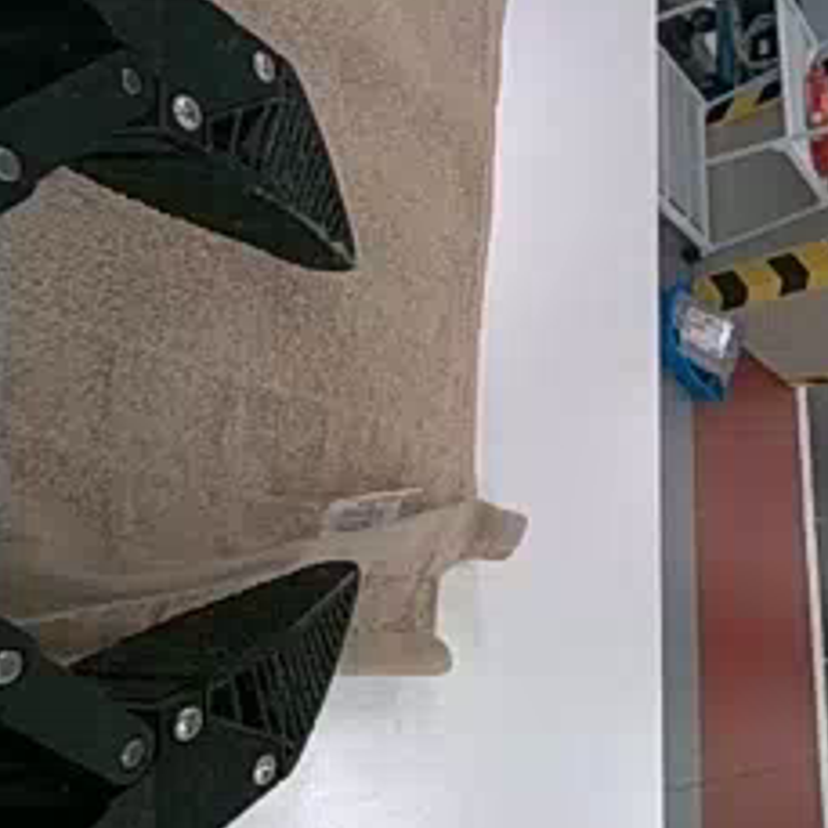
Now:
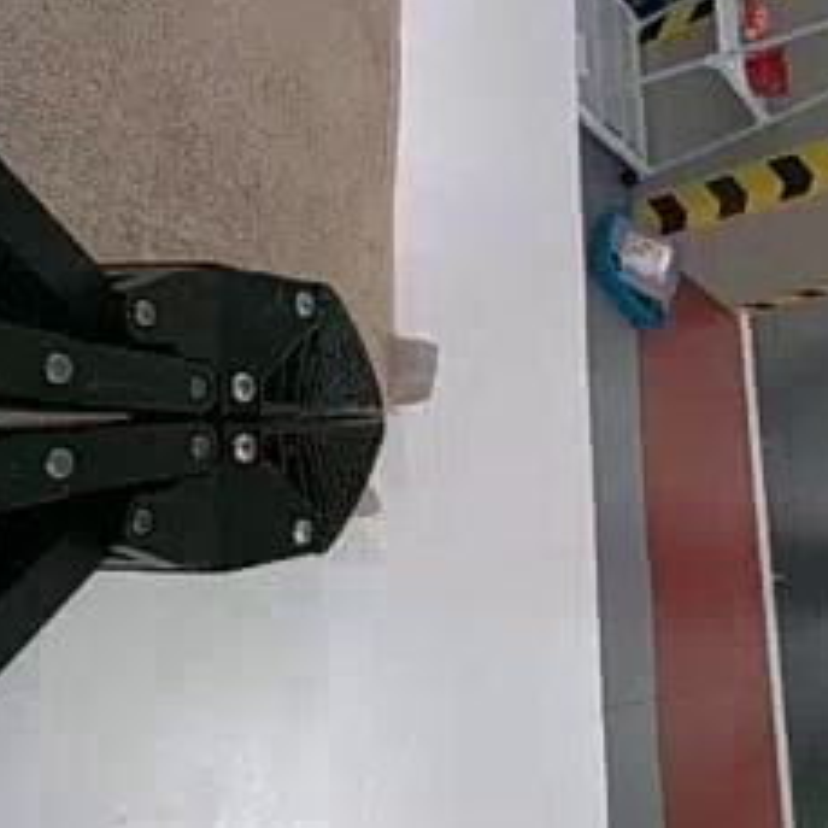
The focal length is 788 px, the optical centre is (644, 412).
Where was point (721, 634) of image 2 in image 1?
[770, 719]
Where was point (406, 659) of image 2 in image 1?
[470, 815]
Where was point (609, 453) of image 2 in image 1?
[662, 528]
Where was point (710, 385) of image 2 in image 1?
[765, 459]
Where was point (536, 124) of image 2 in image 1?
[619, 244]
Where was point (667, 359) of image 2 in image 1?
[723, 433]
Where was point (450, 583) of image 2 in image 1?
[517, 729]
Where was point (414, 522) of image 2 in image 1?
[484, 666]
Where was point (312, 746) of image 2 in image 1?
out of view
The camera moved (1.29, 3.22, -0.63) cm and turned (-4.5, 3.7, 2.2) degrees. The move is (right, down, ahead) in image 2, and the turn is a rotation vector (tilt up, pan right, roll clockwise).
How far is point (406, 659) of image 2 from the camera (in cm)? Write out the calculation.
Same point in image 1: (470, 815)
Lens distortion: small
Corrected for the turn = (470, 815) rotated by (4.5, -3.7, -2.2) degrees = (437, 752)
Disparity in y = 752 - 659 = 93 px
Pixels from centre = 752 - 412 = 340 px
Depth = (focal length × move down - pixels from centre × move ahead) / disparity = (788 × 3.22 - 340 × (-0.63)) / 93 = (2537.36 - (-214.2)) / 93 = 2751.56 / 93 = 29.6 cm
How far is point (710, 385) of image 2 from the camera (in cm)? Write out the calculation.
Same point in image 1: (765, 459)
Lens distortion: small
Corrected for the turn = (765, 459) rotated by (4.5, -3.7, -2.2) degrees = (714, 393)
Disparity in y = 393 - 385 = 8 px, too small to triangulate
Estimated depth ≈ 275.6 cm
